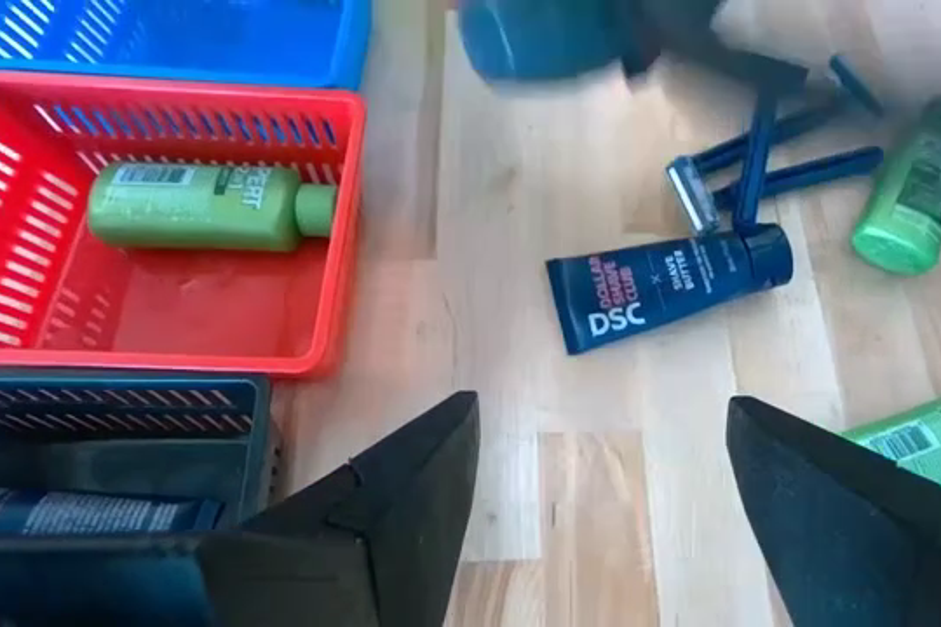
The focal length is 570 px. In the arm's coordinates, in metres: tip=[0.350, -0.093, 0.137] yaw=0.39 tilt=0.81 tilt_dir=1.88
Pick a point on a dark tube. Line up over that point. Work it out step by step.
Dark tube: pixel (96, 512)
Where the gripper would land: (551, 507)
Gap right in the image ≈ -0.163 m
Gap up in the image ≈ -0.007 m
Image right, in the arm's axes = (cos(yaw), sin(yaw)) = (cos(0.39), sin(0.39)) = (0.925, 0.380)
Image up, in the arm's axes = (-sin(yaw), cos(yaw)) = (-0.380, 0.925)
Move = gap right * image right + gap up * image up = -0.163 * (0.925, 0.380) + (-0.007) * (-0.380, 0.925) = (-0.148, -0.068) m
Goal = tip + move = (0.350, -0.093) + (-0.148, -0.068) = (0.202, -0.161) m
Distance to move = sqrt((-0.148)^2 + (-0.068)^2) = 0.163 m
Lined up to begin with (within 0.02 m)? 0.163 >= 0.02, so no
